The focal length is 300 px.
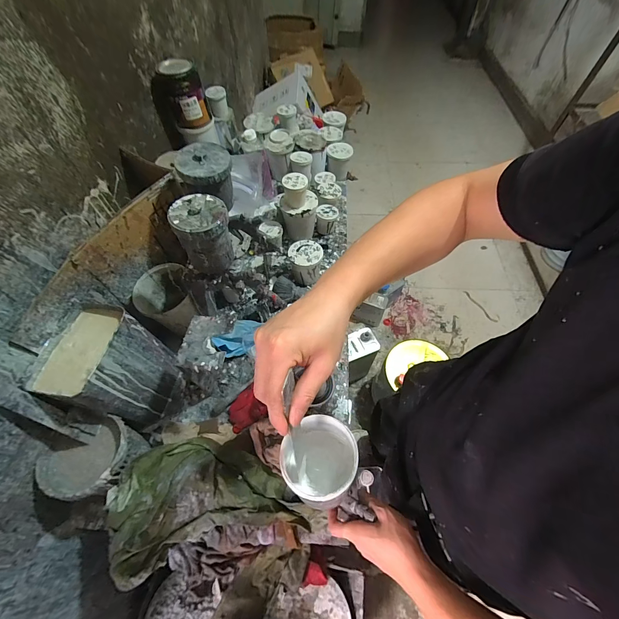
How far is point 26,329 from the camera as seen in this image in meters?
0.472

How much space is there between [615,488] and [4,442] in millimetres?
704

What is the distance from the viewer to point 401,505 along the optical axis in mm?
538

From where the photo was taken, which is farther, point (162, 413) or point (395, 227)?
point (162, 413)

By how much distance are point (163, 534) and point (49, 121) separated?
73.4 centimetres

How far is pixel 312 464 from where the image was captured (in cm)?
41.4

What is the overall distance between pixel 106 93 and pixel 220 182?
1.097ft

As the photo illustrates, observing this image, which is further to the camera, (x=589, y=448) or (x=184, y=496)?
(x=184, y=496)

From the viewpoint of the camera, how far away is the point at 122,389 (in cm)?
54.6

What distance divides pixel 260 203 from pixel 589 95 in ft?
5.605

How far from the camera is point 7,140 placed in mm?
444

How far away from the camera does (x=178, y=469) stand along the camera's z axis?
54.6cm

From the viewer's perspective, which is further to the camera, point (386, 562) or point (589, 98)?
point (589, 98)

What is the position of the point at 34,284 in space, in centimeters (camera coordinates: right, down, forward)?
(-44.9, -4.1, 49.0)

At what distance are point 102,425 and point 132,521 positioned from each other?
0.173 meters

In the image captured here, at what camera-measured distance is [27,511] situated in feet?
1.597

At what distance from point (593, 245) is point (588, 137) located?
3.65 inches

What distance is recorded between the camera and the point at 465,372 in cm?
39.2

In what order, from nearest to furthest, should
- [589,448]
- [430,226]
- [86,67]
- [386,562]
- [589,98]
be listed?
[589,448], [430,226], [386,562], [86,67], [589,98]

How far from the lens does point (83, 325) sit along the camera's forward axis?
0.545 metres

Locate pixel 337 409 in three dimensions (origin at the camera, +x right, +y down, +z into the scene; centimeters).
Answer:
(6.4, 22.6, 68.0)

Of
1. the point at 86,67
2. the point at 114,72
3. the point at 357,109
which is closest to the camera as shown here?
the point at 86,67

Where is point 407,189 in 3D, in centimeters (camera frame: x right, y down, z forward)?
(61.7, -75.9, 188.4)
